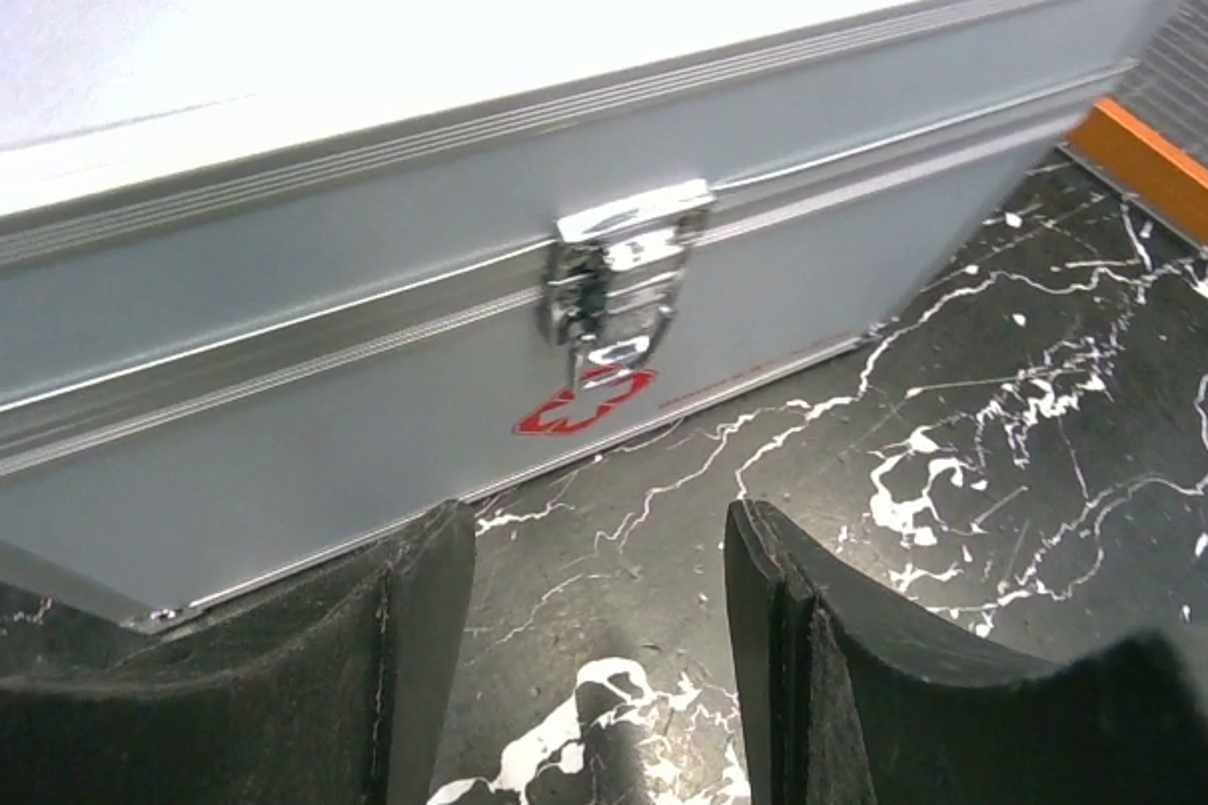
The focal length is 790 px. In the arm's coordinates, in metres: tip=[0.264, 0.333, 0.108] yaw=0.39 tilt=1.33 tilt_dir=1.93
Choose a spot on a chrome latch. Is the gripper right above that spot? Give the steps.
Chrome latch: at (619, 256)
Going straight down, the gripper lands at: (560, 614)
Gap right in the picture ≈ -0.001 m
Gap up in the picture ≈ 0.032 m
Picture right, in the arm's axes = (cos(yaw), sin(yaw)) = (cos(0.39), sin(0.39)) = (0.925, 0.380)
Picture up, in the arm's axes = (-sin(yaw), cos(yaw)) = (-0.380, 0.925)
Move = gap right × picture right + gap up × picture up = -0.001 × (0.925, 0.380) + 0.032 × (-0.380, 0.925) = (-0.013, 0.029) m
New position = tip + move = (0.264, 0.333) + (-0.013, 0.029) = (0.251, 0.362) m
Length of the move = √((-0.013)² + 0.029²) = 0.032 m
Lined up (within 0.02 m)? 0.032 ≥ 0.02, so no
